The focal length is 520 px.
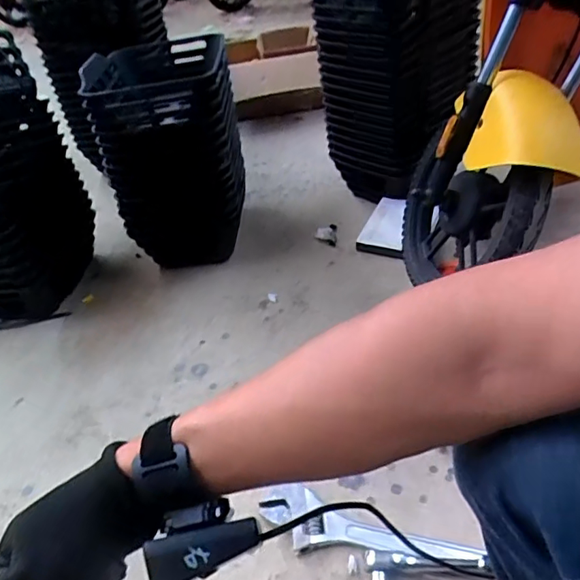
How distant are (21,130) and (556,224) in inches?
50.41

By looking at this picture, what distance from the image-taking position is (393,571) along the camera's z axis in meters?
0.642

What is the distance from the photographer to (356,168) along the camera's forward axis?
52.90 inches

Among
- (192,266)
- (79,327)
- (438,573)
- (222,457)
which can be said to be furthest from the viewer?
(192,266)

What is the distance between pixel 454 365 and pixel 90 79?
1007mm

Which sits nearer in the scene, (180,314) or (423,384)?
(423,384)

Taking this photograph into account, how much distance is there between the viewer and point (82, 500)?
0.308 m

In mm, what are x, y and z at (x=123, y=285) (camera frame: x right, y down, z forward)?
(-384, -10, 1195)

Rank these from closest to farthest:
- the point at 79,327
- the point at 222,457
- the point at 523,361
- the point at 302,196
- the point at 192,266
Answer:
the point at 523,361 < the point at 222,457 < the point at 79,327 < the point at 192,266 < the point at 302,196

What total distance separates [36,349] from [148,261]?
315 mm

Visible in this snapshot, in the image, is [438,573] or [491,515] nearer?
[491,515]

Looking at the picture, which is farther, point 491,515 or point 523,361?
point 491,515

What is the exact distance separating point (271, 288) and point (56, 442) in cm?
50.2

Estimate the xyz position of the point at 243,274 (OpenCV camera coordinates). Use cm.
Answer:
(-10.8, -3.5, 119.7)

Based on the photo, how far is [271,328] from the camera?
3.376 ft

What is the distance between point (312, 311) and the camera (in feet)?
3.496

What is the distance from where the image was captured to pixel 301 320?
3.427ft

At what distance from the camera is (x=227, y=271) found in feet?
3.958

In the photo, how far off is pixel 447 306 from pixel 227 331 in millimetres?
827

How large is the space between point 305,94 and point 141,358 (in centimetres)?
109.2

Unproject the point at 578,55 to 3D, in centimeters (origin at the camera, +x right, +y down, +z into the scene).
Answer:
(48.0, -39.0, 86.1)

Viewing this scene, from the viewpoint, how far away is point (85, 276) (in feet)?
4.065

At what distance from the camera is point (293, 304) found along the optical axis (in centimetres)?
110.8
